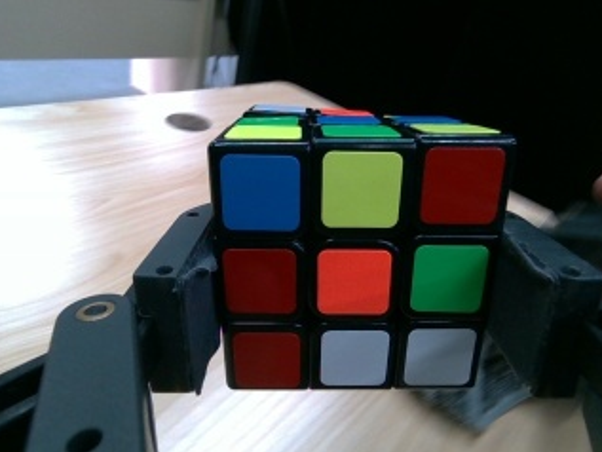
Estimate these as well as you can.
Prompt: How much extra distance from the camera does the spot at (149, 228) have compared with the spot at (261, 122)?
Response: I'd say 19.9 centimeters.

Prompt: How far does the camera sit from the cube at (357, 255)?
Response: About 8.6 centimeters.

Prompt: closer one? the spot at (492, 253) / the spot at (152, 40)
Response: The closer one is the spot at (492, 253).

Prompt: How far into the scene is the spot at (386, 261), counting from the camera?
Response: Looks like 8.5 centimeters.

Prompt: quick q: the spot at (283, 71) under 100 centimeters from the cam? Return a boolean.
Response: False

Prompt: how far away is the spot at (386, 331) from the camera in this shot
Response: 9.1 centimeters from the camera.

Prompt: Say how far the spot at (283, 71) is from the cube at (357, 255).
Response: That's roughly 151.3 centimeters.

